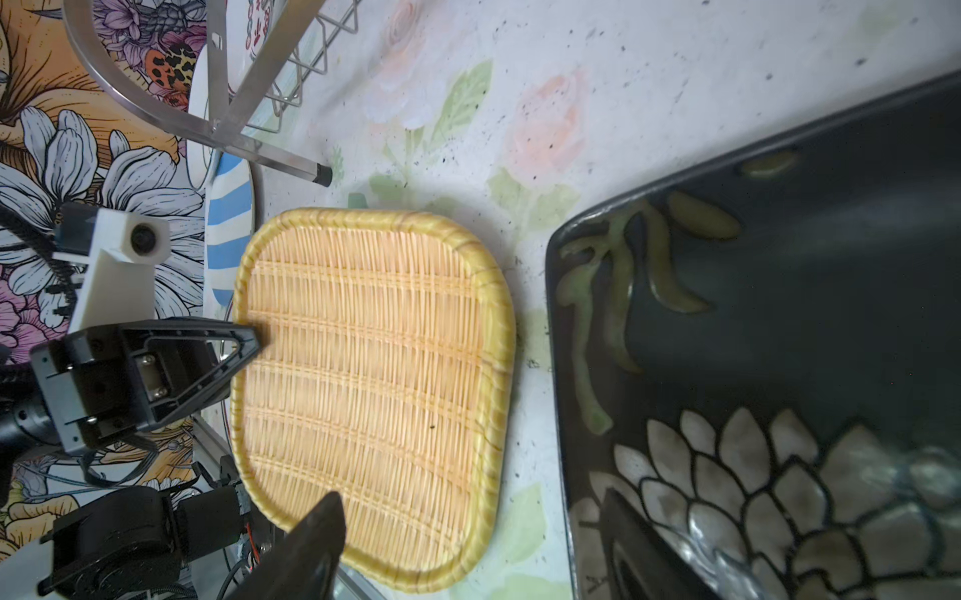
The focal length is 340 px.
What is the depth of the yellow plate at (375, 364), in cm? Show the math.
True size: about 20.5 cm
Opposite edges: (362, 573), (379, 210)
Size in the image = sqrt((379 - 362)^2 + (573 - 210)^2) = 363 px
Depth = focal length * true size / size in the image = 340 * 20.5 / 363 = 19.2 cm
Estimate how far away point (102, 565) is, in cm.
28.6
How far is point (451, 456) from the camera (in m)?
0.185
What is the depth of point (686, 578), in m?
0.064
